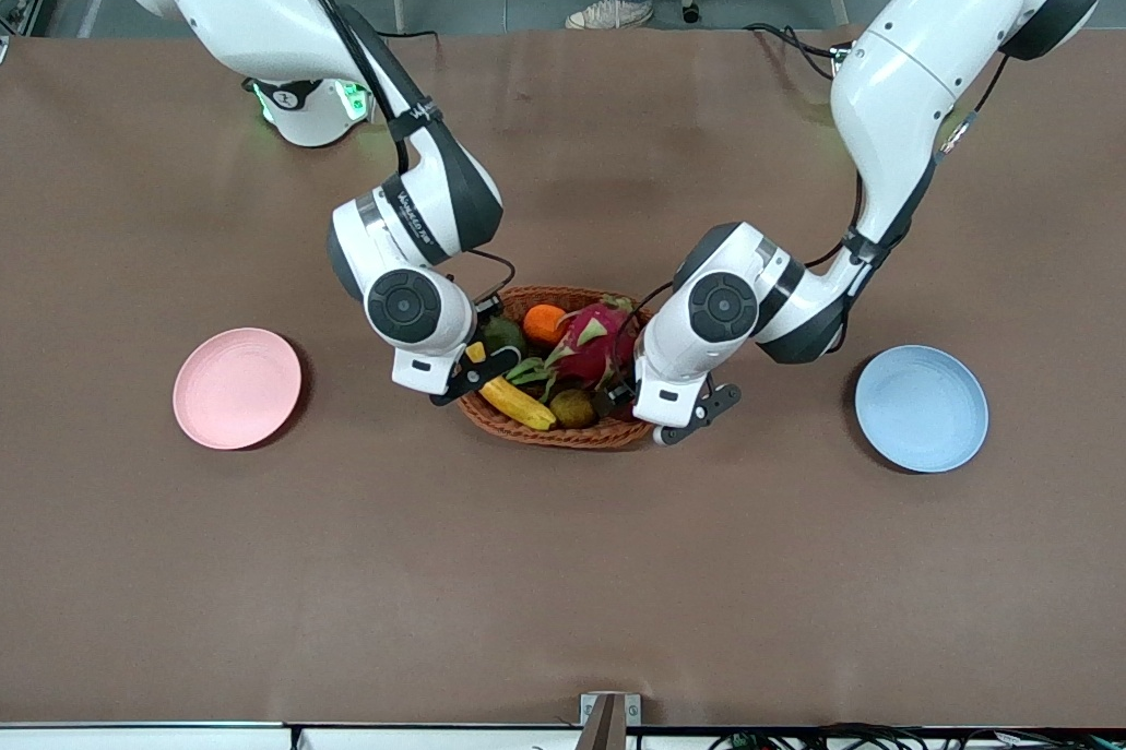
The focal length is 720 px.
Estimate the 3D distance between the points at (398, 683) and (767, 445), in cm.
62.2
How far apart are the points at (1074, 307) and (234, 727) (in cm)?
139.4
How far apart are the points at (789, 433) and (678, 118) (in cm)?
60.0
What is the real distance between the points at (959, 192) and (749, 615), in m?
0.804
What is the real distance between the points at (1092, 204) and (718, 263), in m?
0.895
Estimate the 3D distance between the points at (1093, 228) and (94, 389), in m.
1.654
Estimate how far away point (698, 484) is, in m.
1.064
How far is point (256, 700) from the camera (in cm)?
97.8
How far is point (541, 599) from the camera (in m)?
1.016
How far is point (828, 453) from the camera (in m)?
1.082
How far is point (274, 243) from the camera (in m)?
1.228
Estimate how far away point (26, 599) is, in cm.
102.3
